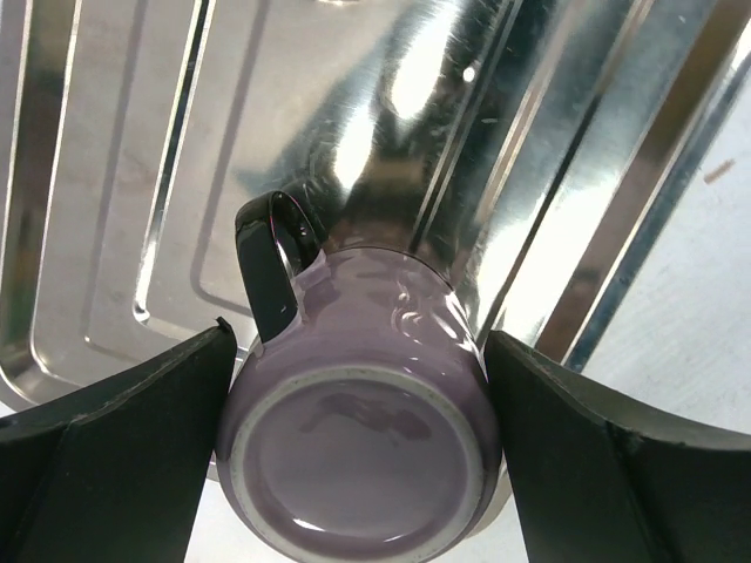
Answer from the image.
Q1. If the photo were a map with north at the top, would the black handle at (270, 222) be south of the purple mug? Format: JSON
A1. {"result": "no"}

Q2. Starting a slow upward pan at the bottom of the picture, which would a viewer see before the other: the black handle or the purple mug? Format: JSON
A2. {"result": "the purple mug"}

